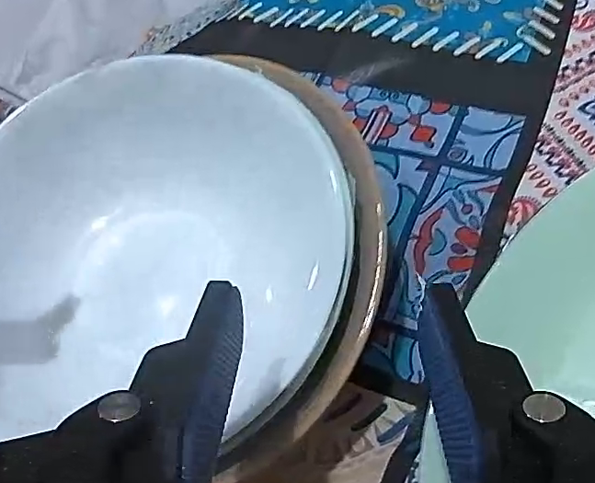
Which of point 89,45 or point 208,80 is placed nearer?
point 208,80

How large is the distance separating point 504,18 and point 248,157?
0.474 ft

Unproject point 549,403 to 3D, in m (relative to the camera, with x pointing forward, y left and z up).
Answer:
(0.080, -0.038, -0.026)

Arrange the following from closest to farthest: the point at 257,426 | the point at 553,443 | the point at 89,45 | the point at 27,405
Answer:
the point at 553,443, the point at 257,426, the point at 27,405, the point at 89,45

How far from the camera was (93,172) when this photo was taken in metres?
0.202

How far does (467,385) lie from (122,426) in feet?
0.177

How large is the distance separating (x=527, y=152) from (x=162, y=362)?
16.0 centimetres

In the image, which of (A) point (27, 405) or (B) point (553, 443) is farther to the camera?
(A) point (27, 405)

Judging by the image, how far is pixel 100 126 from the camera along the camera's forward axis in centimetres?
19.9

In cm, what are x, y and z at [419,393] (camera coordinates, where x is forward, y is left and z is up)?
(17.9, -3.9, -5.0)

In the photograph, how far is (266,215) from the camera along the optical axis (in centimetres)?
17.3

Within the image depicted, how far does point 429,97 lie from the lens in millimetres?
229

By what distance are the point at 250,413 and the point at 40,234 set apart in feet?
0.360

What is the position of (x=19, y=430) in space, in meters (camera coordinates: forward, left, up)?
(0.159, 0.088, -0.062)

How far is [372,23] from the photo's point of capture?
0.255 meters

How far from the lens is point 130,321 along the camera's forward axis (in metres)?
0.189

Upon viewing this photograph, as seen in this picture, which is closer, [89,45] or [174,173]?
[174,173]

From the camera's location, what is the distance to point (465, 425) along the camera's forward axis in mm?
83

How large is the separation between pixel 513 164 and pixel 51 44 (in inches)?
23.45

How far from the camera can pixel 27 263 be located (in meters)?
0.193

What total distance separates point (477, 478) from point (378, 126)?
0.582ft

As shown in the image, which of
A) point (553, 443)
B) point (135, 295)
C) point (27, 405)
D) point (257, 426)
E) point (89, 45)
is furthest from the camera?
point (89, 45)

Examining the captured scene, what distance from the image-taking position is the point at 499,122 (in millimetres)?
211
